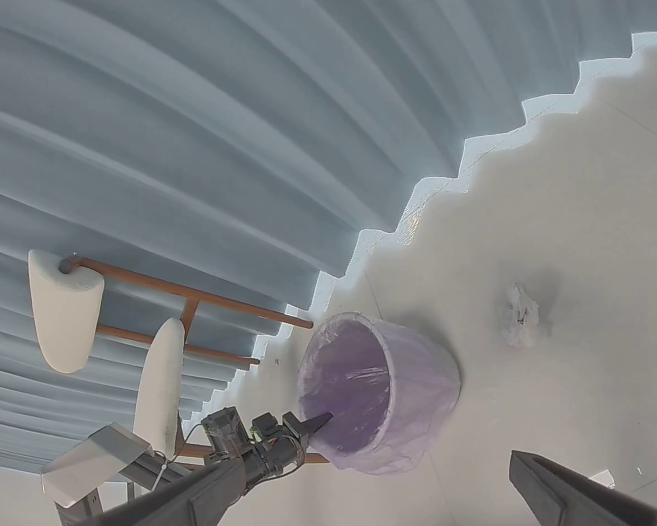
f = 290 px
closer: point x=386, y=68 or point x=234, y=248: point x=386, y=68
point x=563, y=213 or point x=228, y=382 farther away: point x=228, y=382
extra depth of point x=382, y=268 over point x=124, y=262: 16.8 cm
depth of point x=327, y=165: 62.7 cm
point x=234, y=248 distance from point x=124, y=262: 28.2 cm
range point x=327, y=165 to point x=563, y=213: 50.8 cm
